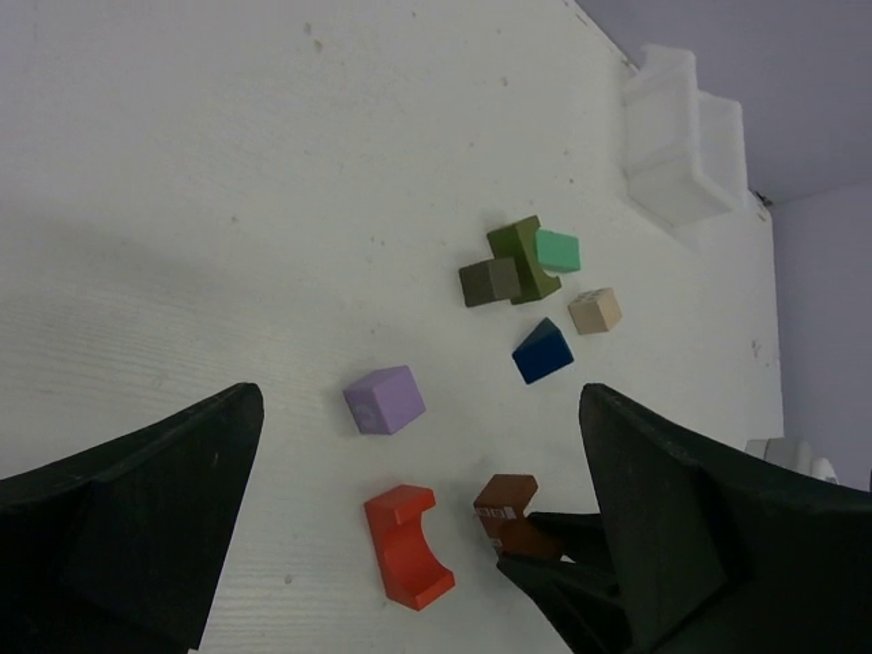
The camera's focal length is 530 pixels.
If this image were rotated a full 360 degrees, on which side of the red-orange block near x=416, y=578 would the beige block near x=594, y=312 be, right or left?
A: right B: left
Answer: A
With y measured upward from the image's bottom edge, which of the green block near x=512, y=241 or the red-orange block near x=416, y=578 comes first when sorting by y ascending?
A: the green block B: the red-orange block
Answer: B
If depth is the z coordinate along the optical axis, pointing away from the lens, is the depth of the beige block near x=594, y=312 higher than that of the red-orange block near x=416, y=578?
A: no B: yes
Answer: B
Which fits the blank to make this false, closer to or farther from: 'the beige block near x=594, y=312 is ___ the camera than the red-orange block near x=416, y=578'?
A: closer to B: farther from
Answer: A
